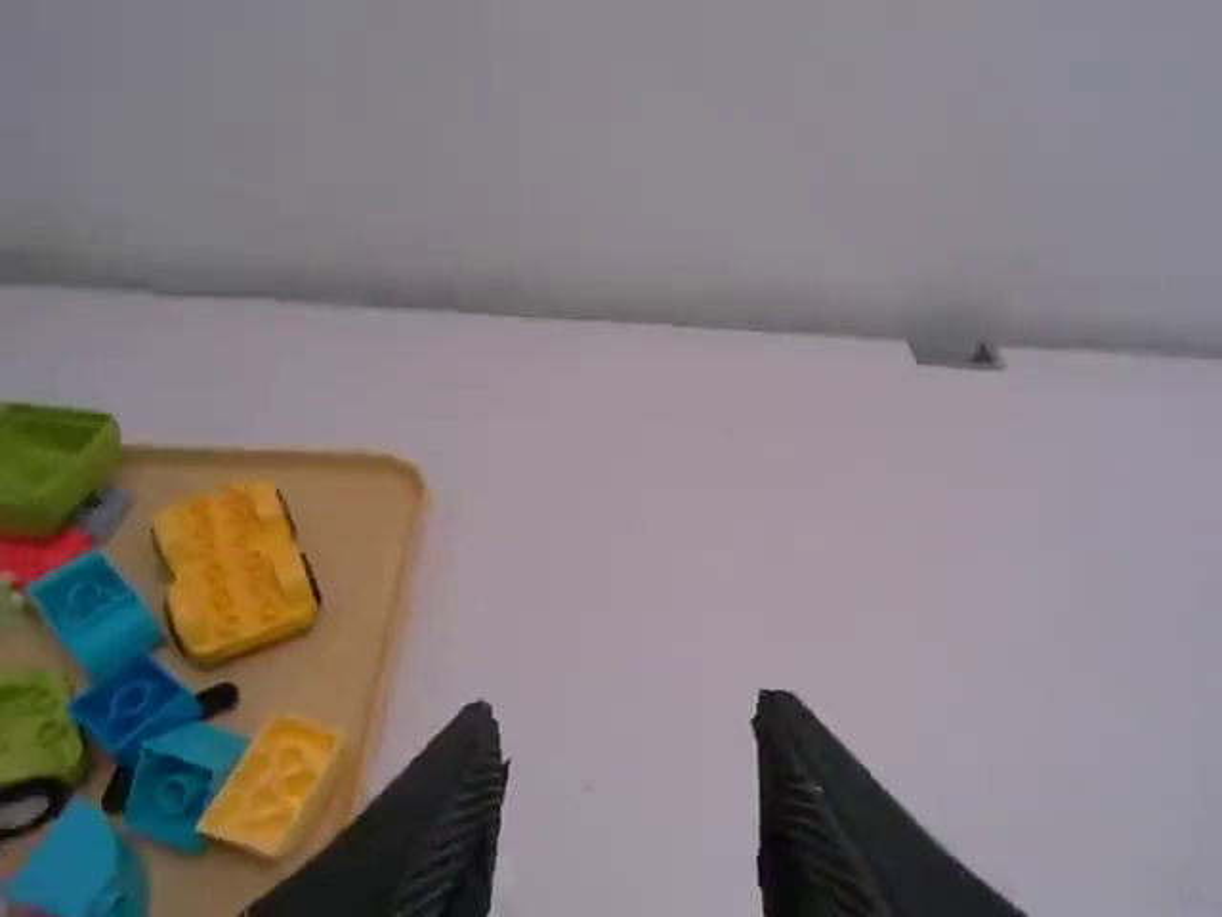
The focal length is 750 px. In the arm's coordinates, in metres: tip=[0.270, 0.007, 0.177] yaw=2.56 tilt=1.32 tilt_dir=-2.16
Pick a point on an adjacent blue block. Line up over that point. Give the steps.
Adjacent blue block: at (96, 608)
Going straight down, the gripper lands: below the picture
Error right in the picture ≈ -0.226 m
Error up in the picture ≈ 0.156 m
Picture right, in the arm's axes = (cos(yaw), sin(yaw)) = (cos(2.56), sin(2.56)) = (-0.836, 0.549)
Picture up, in the arm's axes = (-sin(yaw), cos(yaw)) = (-0.549, -0.836)
Move = error right · picture right + error up · picture up = -0.226 · (-0.836, 0.549) + 0.156 · (-0.549, -0.836) = (0.103, -0.254) m
Goal = tip + move = (0.270, 0.007) + (0.103, -0.254) = (0.373, -0.247) m
Length of the move = √(0.103² + (-0.254)²) = 0.274 m
Lined up before moving (within 0.02 m)? 0.274 ≥ 0.02, so no
